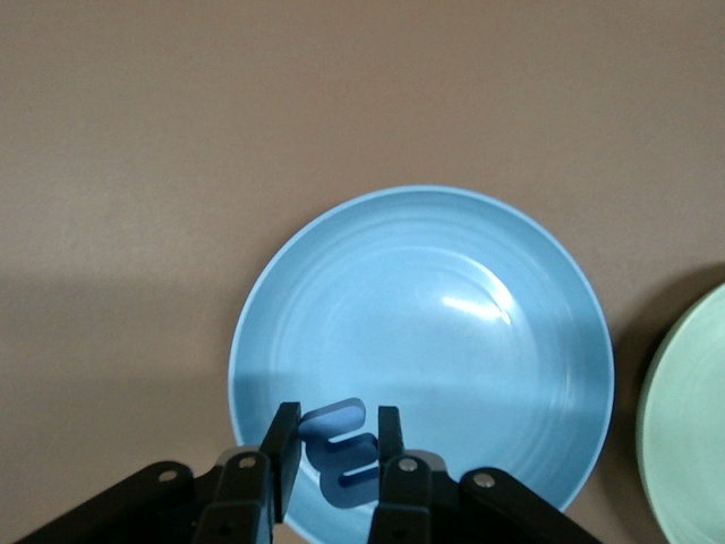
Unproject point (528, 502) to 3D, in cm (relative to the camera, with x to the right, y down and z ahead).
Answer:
(3.8, 5.2, 10.1)

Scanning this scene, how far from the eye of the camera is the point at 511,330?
0.793ft

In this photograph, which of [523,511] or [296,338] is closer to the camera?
[523,511]

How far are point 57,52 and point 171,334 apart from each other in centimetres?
16.7

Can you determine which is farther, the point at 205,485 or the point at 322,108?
the point at 322,108

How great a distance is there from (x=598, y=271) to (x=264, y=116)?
0.210m

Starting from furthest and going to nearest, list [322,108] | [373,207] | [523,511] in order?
1. [322,108]
2. [373,207]
3. [523,511]

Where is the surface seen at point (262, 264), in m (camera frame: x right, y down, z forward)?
(-0.057, -0.007, 0.242)

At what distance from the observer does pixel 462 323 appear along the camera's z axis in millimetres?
242

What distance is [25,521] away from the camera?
23.2 cm

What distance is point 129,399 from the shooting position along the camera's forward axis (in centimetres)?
23.7

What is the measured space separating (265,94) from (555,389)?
0.748 feet

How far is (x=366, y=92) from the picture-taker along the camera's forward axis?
0.247m

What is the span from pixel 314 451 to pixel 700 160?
274mm

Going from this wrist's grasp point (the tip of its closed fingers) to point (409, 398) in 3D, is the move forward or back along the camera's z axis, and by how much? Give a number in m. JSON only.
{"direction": "forward", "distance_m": 0.075}

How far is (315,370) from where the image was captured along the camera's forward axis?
0.235m

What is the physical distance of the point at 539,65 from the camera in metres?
0.253

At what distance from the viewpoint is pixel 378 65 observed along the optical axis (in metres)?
0.248

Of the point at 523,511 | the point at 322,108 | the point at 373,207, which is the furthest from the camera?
the point at 322,108

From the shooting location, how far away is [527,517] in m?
0.095

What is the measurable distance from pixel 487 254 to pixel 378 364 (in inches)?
3.30

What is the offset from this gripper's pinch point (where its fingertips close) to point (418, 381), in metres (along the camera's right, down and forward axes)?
(0.039, -0.005, 0.076)

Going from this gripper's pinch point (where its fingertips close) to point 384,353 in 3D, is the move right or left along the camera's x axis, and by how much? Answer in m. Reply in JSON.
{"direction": "right", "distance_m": 0.020}

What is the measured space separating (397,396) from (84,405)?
0.169 metres

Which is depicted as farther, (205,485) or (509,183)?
(509,183)

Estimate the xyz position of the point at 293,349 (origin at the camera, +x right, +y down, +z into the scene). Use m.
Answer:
(-0.038, 0.039, 0.233)

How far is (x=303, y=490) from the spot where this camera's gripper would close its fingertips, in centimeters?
7.9
